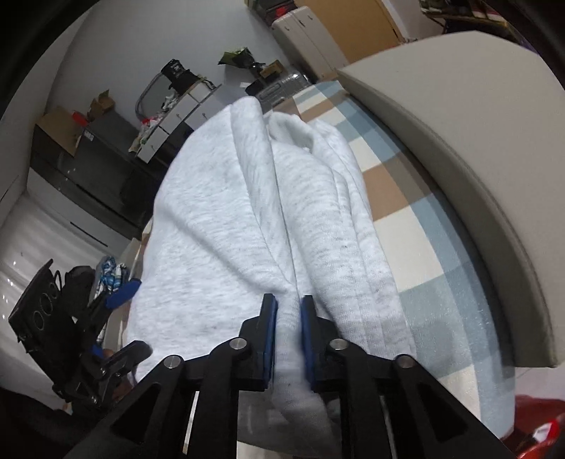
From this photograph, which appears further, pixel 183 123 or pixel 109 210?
pixel 109 210

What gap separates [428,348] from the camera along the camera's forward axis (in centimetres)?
10.9

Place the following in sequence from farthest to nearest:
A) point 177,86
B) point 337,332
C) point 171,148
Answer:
point 171,148, point 177,86, point 337,332

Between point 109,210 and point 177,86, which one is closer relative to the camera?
point 177,86

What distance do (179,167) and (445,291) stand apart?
271mm

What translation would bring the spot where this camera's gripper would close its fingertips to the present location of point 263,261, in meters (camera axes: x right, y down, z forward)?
(-0.016, -0.026, 0.000)

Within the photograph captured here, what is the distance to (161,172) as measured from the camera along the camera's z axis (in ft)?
6.029

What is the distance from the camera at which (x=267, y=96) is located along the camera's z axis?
117.6 centimetres

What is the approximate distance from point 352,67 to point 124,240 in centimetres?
338.1

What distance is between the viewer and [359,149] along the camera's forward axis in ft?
0.770

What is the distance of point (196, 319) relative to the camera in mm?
131

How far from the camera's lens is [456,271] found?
0.120 m

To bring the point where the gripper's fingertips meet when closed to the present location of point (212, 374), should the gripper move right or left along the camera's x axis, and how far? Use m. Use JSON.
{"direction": "left", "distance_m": 0.025}

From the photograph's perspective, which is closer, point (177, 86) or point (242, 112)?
point (242, 112)

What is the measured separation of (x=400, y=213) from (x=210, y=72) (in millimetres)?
2139

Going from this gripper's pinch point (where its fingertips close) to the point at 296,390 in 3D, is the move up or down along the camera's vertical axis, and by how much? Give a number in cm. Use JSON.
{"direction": "down", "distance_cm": 3.3}

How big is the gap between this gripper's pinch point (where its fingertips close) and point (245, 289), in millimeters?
29

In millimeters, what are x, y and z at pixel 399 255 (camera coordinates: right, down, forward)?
(86, 9, 154)

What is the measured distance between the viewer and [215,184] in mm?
172

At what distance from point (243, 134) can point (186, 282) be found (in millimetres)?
127

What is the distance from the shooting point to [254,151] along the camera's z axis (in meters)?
0.158

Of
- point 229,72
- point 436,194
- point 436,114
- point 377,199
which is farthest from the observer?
point 229,72

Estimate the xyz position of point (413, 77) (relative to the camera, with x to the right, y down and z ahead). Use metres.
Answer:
(0.133, -0.177, 0.151)

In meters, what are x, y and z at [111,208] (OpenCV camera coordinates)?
(-2.218, -0.455, 2.041)

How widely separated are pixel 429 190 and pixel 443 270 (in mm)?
75

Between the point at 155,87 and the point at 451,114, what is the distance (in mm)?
2341

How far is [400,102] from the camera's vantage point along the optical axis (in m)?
0.148
